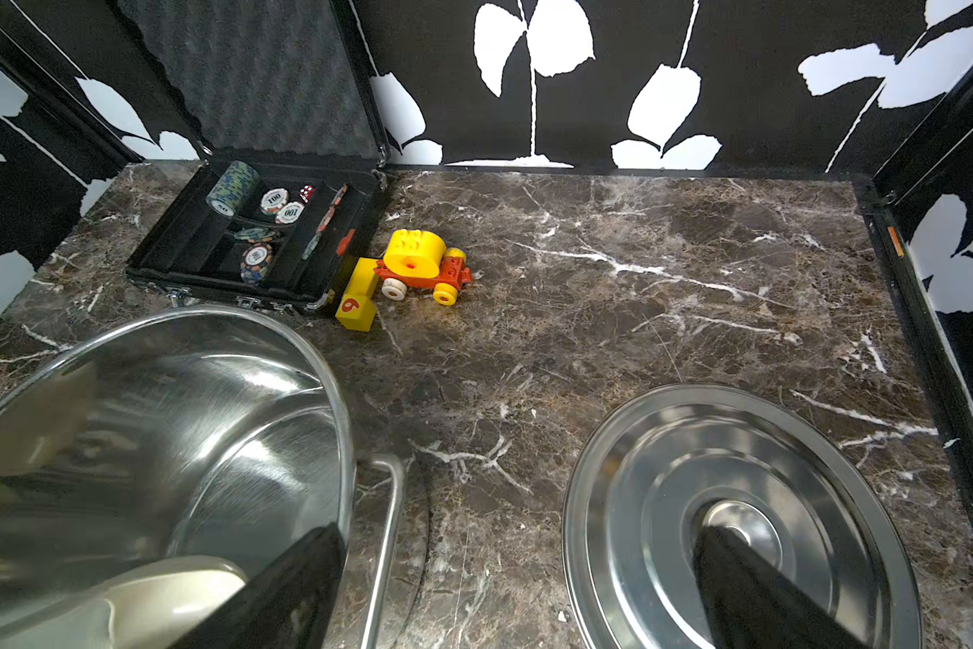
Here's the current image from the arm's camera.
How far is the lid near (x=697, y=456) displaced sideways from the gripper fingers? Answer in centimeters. Roughly 16.1 cm to the right for the lid near (x=697, y=456).
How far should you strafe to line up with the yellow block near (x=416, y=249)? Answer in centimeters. Estimate: 10.7 cm to the left.
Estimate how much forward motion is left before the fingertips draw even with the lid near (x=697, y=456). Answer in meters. Approximately 0.181 m.
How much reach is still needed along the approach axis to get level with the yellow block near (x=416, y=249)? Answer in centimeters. Something like 32.2 cm.
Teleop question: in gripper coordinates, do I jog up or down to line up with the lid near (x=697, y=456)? For pointing at the lid near (x=697, y=456), the required vertical shift in the gripper's frame is down.
